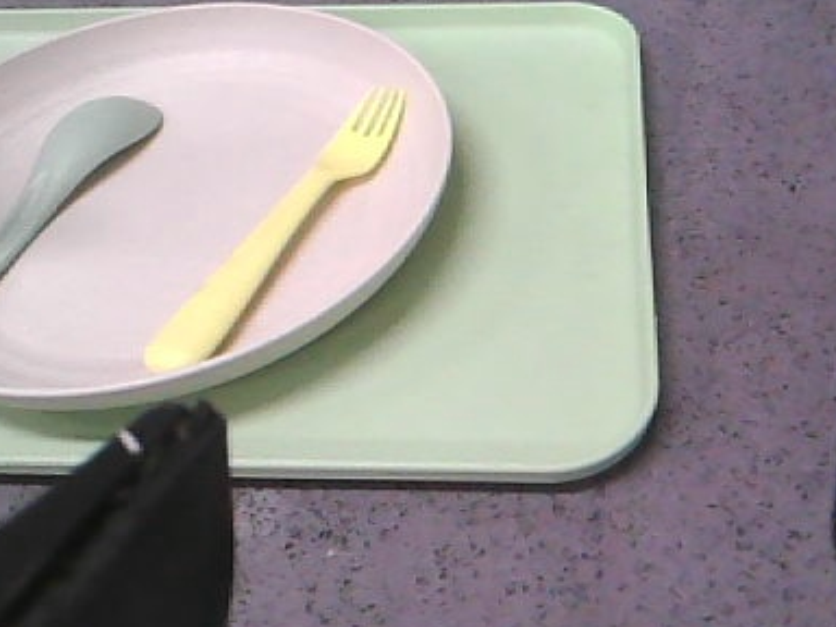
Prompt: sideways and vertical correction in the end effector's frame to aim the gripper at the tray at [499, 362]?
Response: 0.006 m to the left / 0.114 m down

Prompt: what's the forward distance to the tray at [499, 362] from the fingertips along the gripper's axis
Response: approximately 0.219 m

